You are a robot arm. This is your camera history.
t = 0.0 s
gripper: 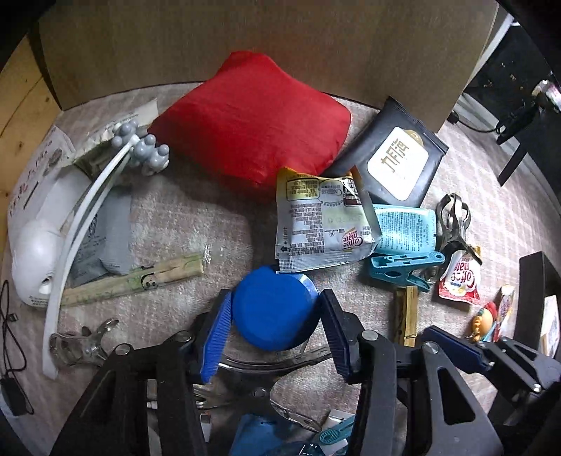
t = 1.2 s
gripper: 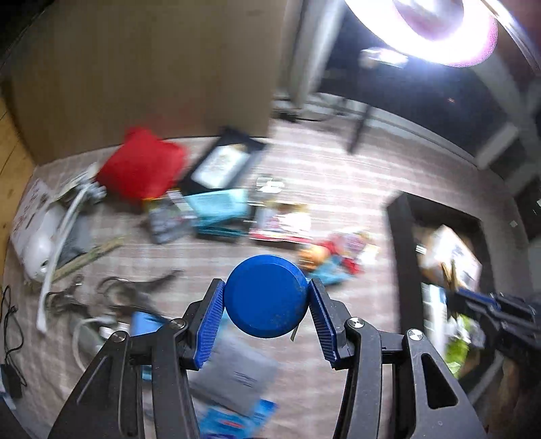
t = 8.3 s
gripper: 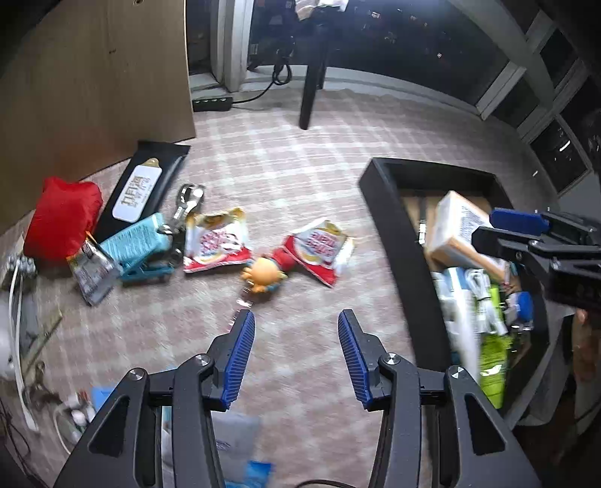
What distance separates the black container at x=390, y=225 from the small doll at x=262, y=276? Around 13.7 cm, point to point.
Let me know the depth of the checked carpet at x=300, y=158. Depth: 25.9 cm.
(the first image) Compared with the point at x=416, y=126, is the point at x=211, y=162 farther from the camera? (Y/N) N
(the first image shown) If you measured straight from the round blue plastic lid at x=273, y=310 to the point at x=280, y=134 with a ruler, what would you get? Around 9.5 cm.
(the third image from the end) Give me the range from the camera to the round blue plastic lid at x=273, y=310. Maybe 10.4 cm.
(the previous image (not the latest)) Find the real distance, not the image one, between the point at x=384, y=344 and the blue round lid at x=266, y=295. I get 6.3 cm.
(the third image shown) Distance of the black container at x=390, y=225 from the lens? 21.9 cm from the camera.
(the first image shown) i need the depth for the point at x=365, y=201 Roughly 10.6 cm.
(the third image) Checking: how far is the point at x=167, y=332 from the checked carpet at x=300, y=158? Roughly 23.5 cm.
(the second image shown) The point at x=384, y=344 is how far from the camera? Estimated at 6.3 cm.
